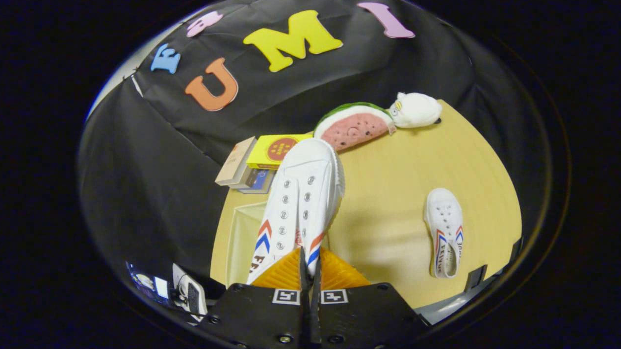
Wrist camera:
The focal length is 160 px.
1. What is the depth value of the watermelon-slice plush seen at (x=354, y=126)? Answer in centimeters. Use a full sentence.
In camera coordinates, the watermelon-slice plush seen at (x=354, y=126) has a depth of 47.7 cm.
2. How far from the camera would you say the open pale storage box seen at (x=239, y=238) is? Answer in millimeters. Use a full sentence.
From the lens, the open pale storage box seen at (x=239, y=238) is about 340 mm away.
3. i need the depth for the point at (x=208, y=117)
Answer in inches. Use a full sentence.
The point at (x=208, y=117) lies at roughly 29.2 in from the camera.
